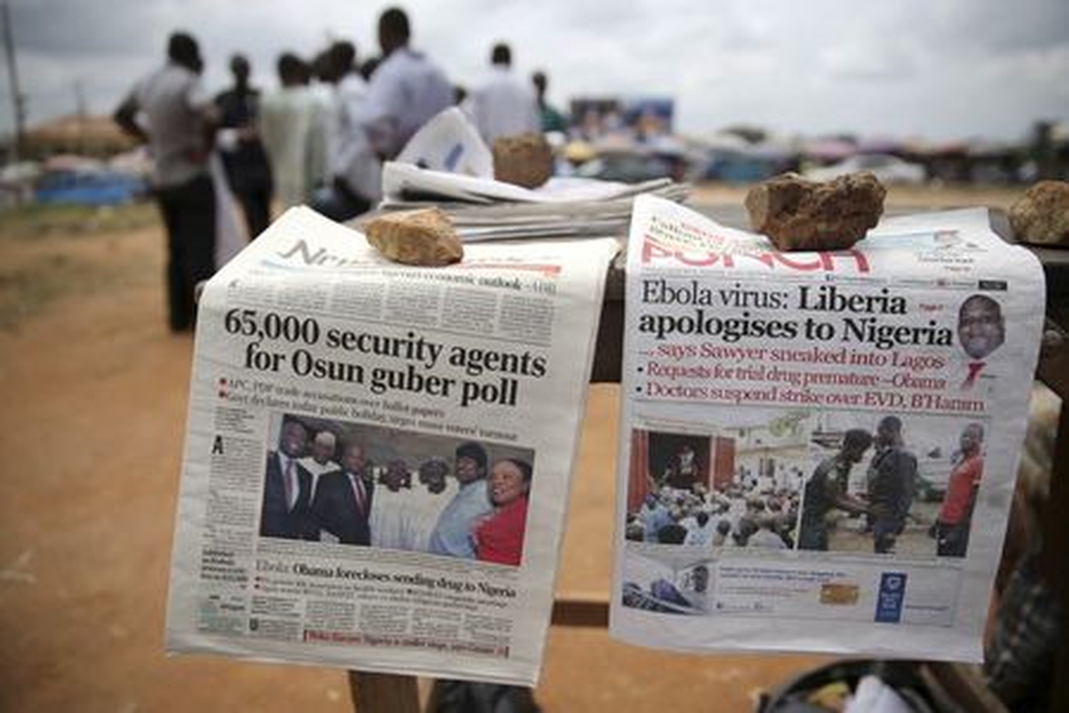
[request] How much farther into the scene does the stack of newspapers located at column 500, row 203 lie than pixel column 419, row 248 (cm)? Just the number.
[reply] 17.9
[request] Looking at this photo, what's the depth of the stone on newspaper located at column 816, row 210 (cm)? Just the number.
[reply] 92.7
[request] In this picture, how far from the camera is the newspaper located at column 381, row 452 (cm)? Just the number.
[reply] 87.7
[request] Distance from pixel column 419, row 248 to the newspaper located at column 381, row 452 (cm)? Just the number.
[reply] 15.6
[request] Camera-to-pixel column 725, row 272 range (cm)? Just the number.
[reply] 86.4
[request] What's the camera's distance to pixel column 395, row 395 (cm)? Just the number.
[reply] 87.1
[request] How far is pixel column 654, row 329 from where the picture was taken (cm)? Just the number.
[reply] 86.1
[request] Roughly how far is the stone on newspaper located at column 816, row 210 from the stack of newspapers located at column 500, row 203 in the actual scene (cm)? Just the number.
[reply] 29.6
